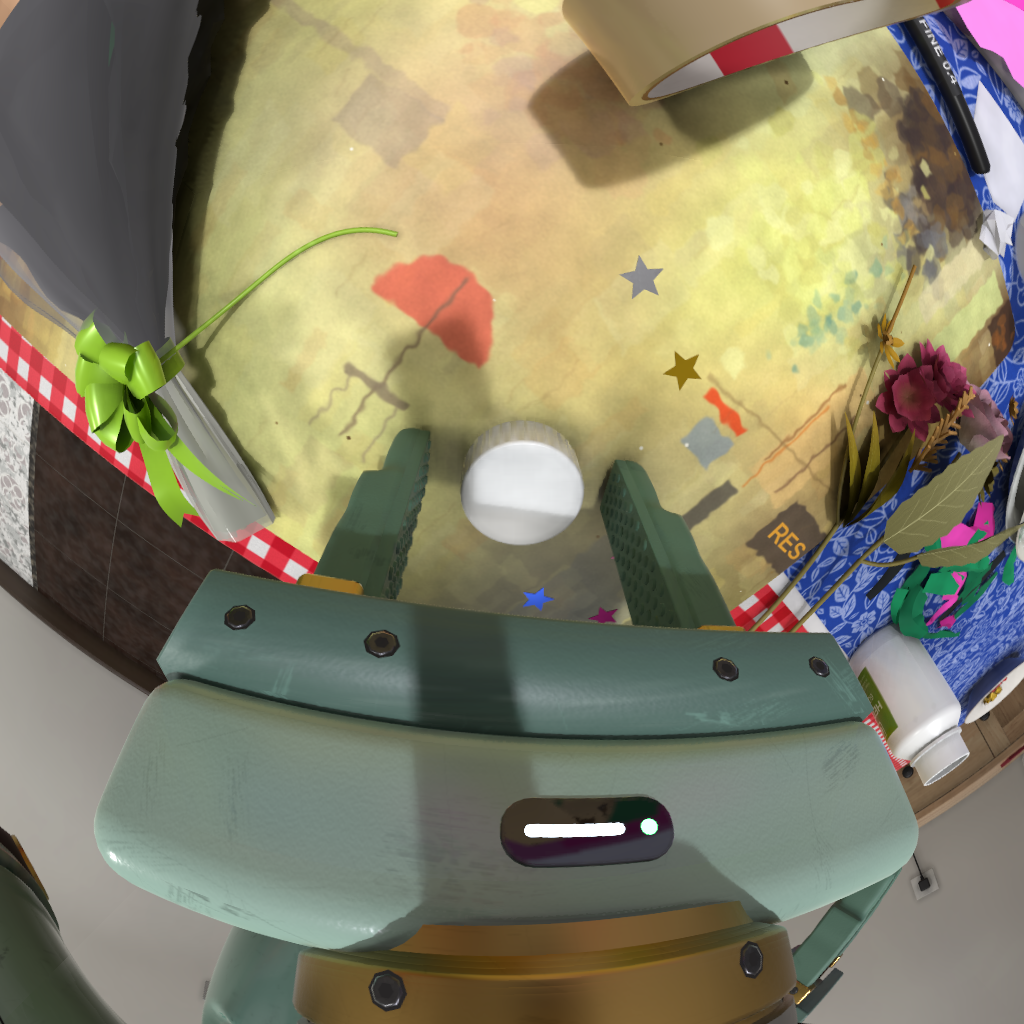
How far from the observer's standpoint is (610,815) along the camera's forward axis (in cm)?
4.2

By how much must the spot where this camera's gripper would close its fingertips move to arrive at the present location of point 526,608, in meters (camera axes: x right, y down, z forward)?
(0.003, 0.053, 0.038)

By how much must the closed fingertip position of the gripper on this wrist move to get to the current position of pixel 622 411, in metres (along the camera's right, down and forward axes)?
(0.032, -0.018, -0.010)

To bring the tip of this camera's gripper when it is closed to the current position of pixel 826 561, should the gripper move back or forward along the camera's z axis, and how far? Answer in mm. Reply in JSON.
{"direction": "forward", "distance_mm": 34}

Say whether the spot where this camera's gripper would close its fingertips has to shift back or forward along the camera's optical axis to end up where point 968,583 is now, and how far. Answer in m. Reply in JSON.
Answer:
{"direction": "forward", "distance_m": 0.051}

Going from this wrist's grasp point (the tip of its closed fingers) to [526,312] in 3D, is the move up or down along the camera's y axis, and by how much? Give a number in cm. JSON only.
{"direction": "up", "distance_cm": 4.3}

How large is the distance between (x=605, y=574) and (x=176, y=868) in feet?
0.552

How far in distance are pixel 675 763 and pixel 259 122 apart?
17.1cm

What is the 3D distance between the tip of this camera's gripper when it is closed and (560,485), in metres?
0.018

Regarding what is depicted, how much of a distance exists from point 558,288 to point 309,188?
0.252ft

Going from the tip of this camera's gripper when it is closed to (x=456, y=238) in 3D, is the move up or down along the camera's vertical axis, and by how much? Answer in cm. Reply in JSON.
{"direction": "up", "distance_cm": 6.1}

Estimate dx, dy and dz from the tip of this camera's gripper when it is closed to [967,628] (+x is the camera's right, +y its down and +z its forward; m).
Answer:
(0.360, 0.106, 0.088)

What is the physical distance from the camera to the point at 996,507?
0.566 feet

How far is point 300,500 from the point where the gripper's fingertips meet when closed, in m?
0.079

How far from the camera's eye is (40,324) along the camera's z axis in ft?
0.350

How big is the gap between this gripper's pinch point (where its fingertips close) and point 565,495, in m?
0.019

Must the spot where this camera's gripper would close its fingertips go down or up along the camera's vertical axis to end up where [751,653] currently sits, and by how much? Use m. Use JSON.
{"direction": "down", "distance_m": 0.036}

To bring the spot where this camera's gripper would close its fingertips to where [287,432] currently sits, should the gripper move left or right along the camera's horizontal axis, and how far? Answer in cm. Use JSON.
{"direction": "left", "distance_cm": 7.7}

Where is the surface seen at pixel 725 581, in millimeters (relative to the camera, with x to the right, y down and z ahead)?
(92, 30, 186)

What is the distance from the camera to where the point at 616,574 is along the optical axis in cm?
18.1
